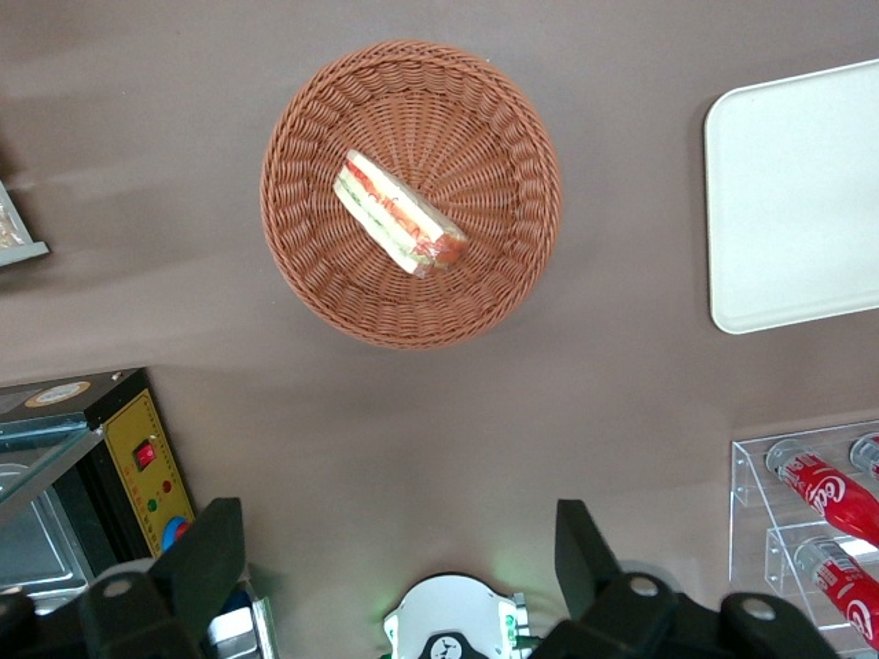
With the gripper opened to 60 centimeters, will the basket near (x=316, y=280) fit between the fingers? Answer yes or no. -> yes
Looking at this photo, is the basket near (x=316, y=280) or the sandwich near (x=398, y=213) farther from where the picture was taken? Reply in plain English. -> Checking the basket near (x=316, y=280) against the sandwich near (x=398, y=213), the farther from the camera turns out to be the basket.
Estimate how far from the lens the tray near (x=798, y=192) is. Roughly is fine. Reply in plain English. -> Measured from the camera, the tray near (x=798, y=192) is 57 centimeters away.
